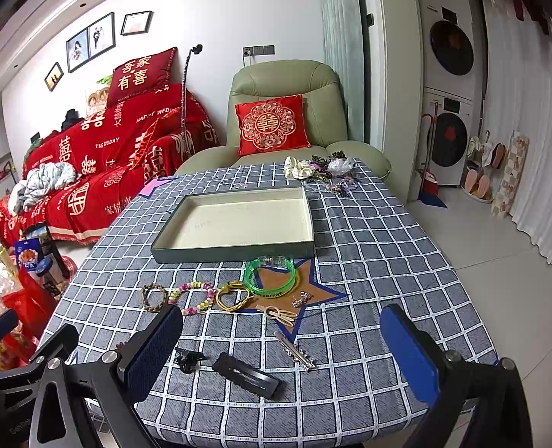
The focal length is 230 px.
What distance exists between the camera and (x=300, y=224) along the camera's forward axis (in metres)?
0.458

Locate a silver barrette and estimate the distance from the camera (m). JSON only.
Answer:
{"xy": [294, 351], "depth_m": 0.240}

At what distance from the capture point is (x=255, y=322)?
28.5 cm

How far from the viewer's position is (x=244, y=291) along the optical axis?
1.084ft

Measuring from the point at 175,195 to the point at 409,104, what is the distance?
1.378 meters

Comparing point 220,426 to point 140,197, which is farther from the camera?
point 140,197

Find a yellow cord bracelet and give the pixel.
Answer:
(233, 298)

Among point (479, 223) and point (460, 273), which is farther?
point (479, 223)

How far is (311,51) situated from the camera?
1570 mm

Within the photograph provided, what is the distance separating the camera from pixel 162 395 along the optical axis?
195mm

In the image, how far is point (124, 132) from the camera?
1526 mm

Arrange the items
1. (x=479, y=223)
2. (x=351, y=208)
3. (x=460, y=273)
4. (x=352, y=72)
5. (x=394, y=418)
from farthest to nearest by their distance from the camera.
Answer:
(x=479, y=223)
(x=352, y=72)
(x=460, y=273)
(x=351, y=208)
(x=394, y=418)

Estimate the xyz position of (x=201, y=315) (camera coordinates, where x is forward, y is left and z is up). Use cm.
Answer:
(29.6, 10.4, -12.7)

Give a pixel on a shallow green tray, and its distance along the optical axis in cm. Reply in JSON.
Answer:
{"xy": [233, 252], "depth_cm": 37.2}

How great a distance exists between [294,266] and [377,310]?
145 millimetres

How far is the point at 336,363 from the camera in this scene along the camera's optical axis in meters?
0.226

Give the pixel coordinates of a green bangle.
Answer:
(269,277)

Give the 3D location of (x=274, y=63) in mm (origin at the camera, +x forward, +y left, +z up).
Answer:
(1331, 16, 1108)

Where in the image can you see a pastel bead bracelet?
[195, 296]

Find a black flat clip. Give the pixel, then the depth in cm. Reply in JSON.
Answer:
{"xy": [246, 375], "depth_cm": 21.9}

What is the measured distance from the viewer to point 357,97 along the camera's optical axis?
1.299 metres

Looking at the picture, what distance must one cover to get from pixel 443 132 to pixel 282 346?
6.623ft

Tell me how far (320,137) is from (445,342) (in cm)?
131.1
